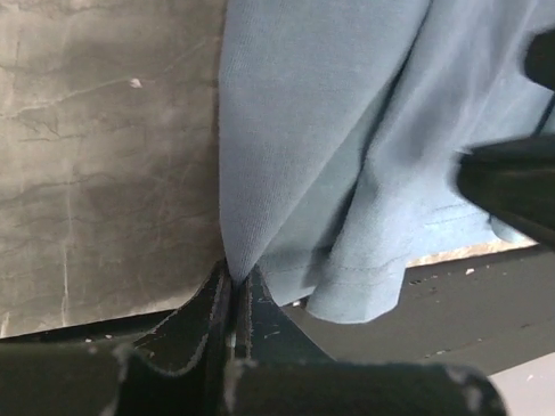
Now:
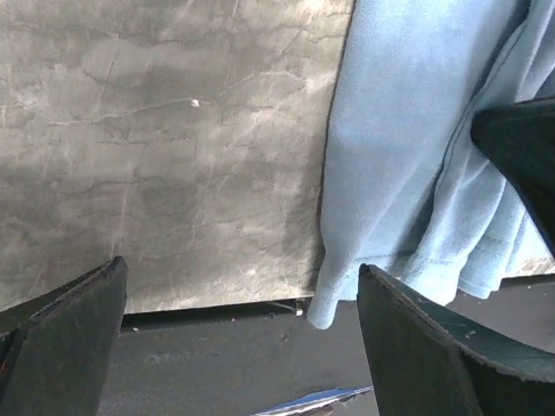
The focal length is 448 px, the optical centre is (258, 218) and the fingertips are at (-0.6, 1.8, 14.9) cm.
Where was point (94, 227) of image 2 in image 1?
[37, 236]
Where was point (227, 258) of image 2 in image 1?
[203, 254]
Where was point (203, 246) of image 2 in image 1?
[173, 244]
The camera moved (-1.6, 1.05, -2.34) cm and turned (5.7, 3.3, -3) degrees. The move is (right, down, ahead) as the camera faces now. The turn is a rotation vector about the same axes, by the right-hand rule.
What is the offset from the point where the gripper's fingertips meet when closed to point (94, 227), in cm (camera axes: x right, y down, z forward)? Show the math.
Match in image 1: (37, 236)
Lens distortion: small
With the camera's turn undone = (37, 236) rotated by (-5.7, -3.3, 3) degrees = (0, 269)
Disparity in x = 0 - 94 = -94 px
Pixels from centre = 0 - 258 = -258 px
Depth = (focal length * move right - pixels from centre * move ahead) / disparity = (448 * (-1.6) - (-258) * (-2.34)) / (-94) = (-716.8 - 603.72) / (-94) = -1320.52 / (-94) = 14.0 cm
Right of the camera = (x - centre x) * depth / focal length = (94 - 258) * 14.0 / 448 = -5.1 cm
Down from the camera = (y - centre y) * depth / focal length = (227 - 218) * 14.0 / 448 = 0.3 cm
From the fingertips = (right, down, depth) - fingertips = (-5.1, 0.3, 14.0) - (-0.6, 1.8, 14.9) = (-4.5, -1.5, -0.9) cm
Between the fingers? maybe
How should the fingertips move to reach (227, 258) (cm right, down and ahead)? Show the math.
Match in image 1: (203, 254)
Lens distortion: small
With the camera's turn undone = (203, 254) rotated by (-5.7, -3.3, 3) degrees = (173, 296)
Disparity in x = 173 - 227 = -54 px
Pixels from centre = 173 - 258 = -85 px
Depth = (focal length * move right - pixels from centre * move ahead) / disparity = (448 * (-1.6) - (-85) * (-2.34)) / (-54) = (-716.8 - 198.9) / (-54) = -915.7 / (-54) = 17.0 cm
Right of the camera = (x - centre x) * depth / focal length = (227 - 258) * 17.0 / 448 = -1.2 cm
Down from the camera = (y - centre y) * depth / focal length = (258 - 218) * 17.0 / 448 = 1.5 cm
From the fingertips = (right, down, depth) - fingertips = (-1.2, 1.5, 17.0) - (-0.6, 1.8, 14.9) = (-0.6, -0.3, 2.1) cm
Between the fingers? no
